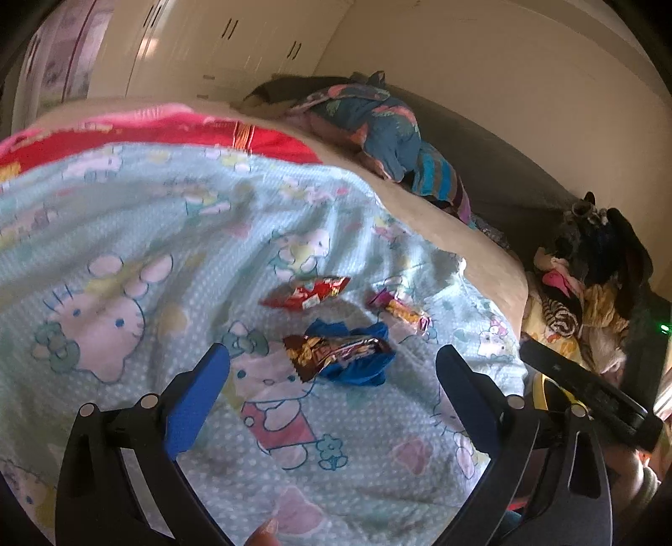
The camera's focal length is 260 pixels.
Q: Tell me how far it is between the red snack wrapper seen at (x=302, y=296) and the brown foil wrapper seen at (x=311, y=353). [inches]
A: Approximately 3.0 in.
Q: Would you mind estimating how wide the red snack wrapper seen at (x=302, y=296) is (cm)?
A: Approximately 2.4 cm.
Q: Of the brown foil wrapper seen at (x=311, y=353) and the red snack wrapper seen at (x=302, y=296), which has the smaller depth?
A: The brown foil wrapper.
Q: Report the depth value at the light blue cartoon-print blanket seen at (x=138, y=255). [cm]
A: Approximately 18.1 cm.
